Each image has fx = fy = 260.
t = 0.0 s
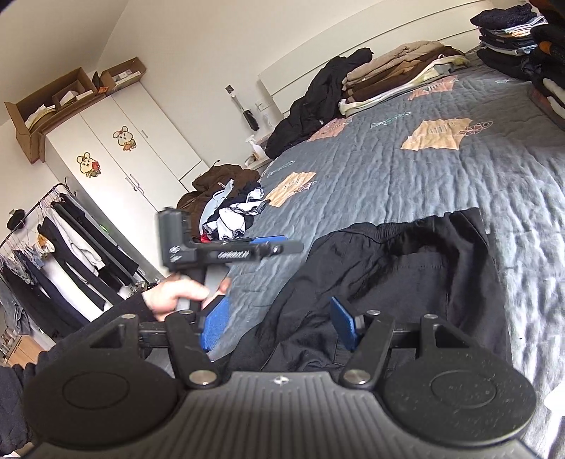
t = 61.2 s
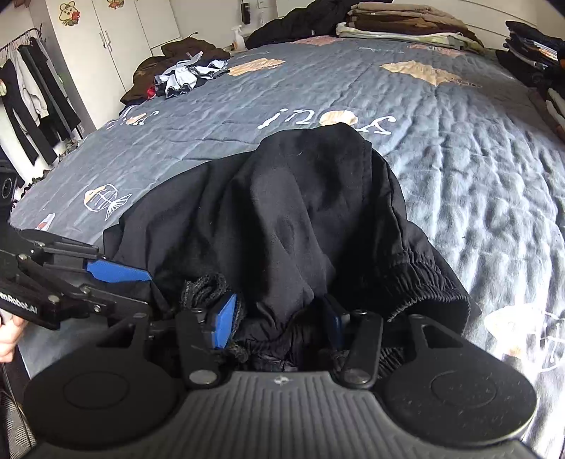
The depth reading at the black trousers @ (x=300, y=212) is 174 mm.
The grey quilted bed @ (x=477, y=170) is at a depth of 225 mm.
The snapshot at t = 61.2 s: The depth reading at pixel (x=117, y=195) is 326 mm.
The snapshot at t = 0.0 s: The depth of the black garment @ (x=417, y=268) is 277 mm.
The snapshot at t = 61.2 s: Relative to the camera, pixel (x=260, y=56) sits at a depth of 847 mm.
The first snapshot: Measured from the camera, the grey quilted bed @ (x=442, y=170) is 444 mm away.
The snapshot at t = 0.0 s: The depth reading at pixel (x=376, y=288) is 296 mm.
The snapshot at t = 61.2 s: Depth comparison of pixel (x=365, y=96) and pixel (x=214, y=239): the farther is pixel (x=365, y=96).
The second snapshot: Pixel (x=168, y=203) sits 202 mm from the camera.
